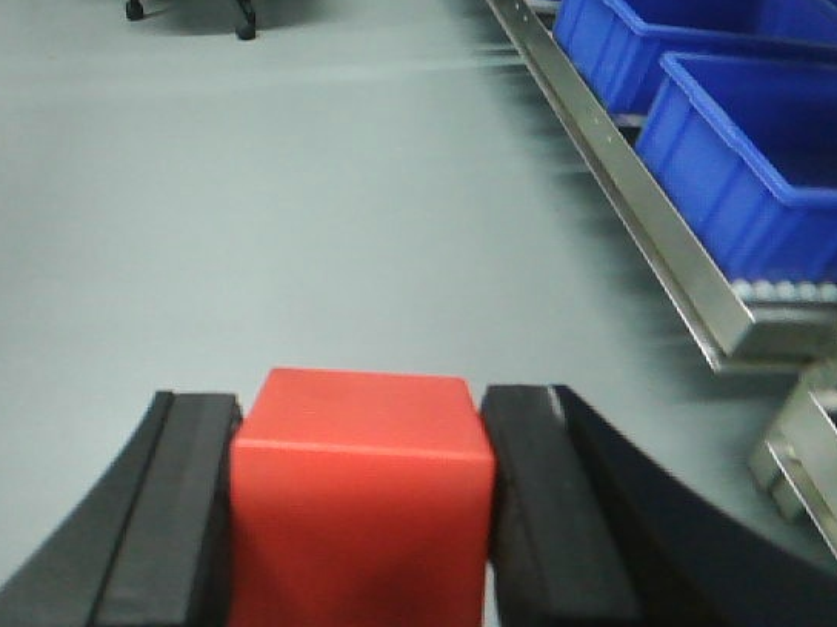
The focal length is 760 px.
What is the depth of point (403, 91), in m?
2.09
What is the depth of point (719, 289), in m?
1.02
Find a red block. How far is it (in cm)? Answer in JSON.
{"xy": [360, 472], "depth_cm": 10.7}
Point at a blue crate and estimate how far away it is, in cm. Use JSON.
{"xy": [740, 142], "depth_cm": 101.0}
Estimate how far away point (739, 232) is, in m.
1.03
